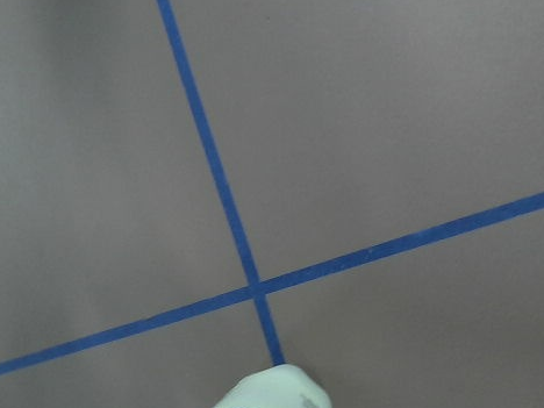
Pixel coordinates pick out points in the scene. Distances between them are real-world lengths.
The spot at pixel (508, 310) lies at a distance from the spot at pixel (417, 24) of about 198 mm.
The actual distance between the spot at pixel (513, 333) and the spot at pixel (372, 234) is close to 108 mm.
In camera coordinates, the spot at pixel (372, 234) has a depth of 371 mm.
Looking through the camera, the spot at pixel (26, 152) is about 453 mm away.
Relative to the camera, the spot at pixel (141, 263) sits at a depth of 420 mm.
